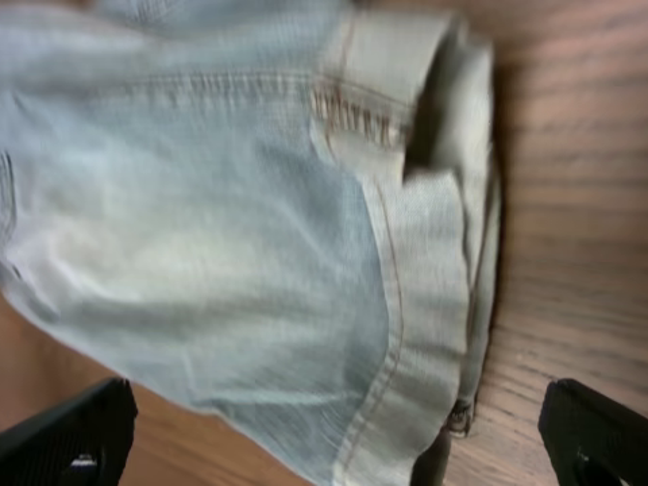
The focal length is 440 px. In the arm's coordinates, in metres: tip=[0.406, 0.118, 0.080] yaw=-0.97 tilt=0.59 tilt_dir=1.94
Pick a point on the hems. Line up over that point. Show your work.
Hems: at (428, 311)
Spot straight below the gripper: (460, 281)
Error right in the picture ≈ -0.012 m
Error up in the picture ≈ -0.015 m
Picture right, in the arm's axes = (cos(yaw), sin(yaw)) = (cos(-0.97), sin(-0.97)) = (0.565, -0.825)
Picture up, in the arm's axes = (-sin(yaw), cos(yaw)) = (0.825, 0.565)
Move = error right × picture right + error up × picture up = -0.012 × (0.565, -0.825) + (-0.015) × (0.825, 0.565) = (-0.019, 0.001) m
New position = tip + move = (0.406, 0.118) + (-0.019, 0.001) = (0.387, 0.119) m
Length of the move = √((-0.019)² + 0.001²) = 0.019 m
Lined up to begin with (within 0.02 m)? 0.019 < 0.02, so yes
